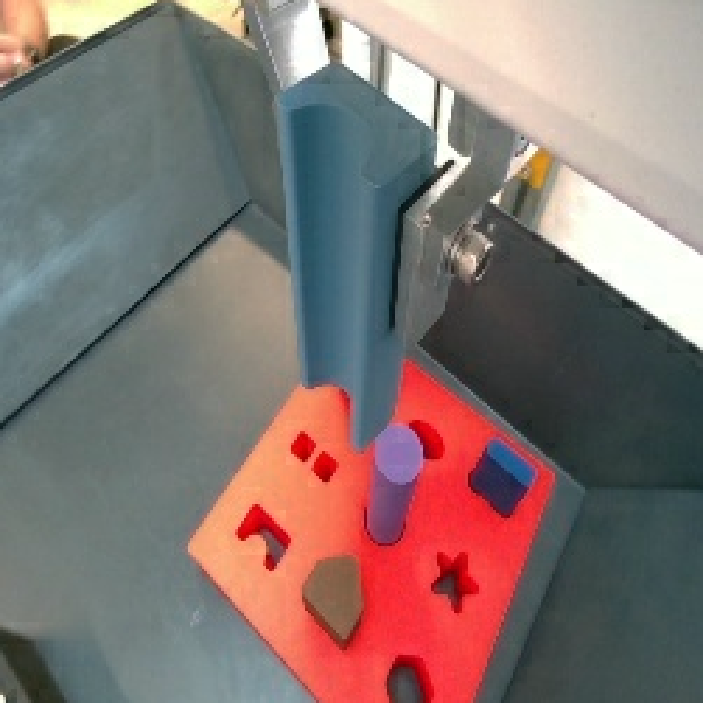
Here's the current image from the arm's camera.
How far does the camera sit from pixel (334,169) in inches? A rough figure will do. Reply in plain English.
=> I'd say 5 inches.
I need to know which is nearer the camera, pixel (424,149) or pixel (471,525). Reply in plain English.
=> Going with pixel (424,149).
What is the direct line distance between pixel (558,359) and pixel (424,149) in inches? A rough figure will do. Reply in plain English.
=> It's about 14 inches.
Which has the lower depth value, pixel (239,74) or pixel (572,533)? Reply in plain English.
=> Pixel (572,533).
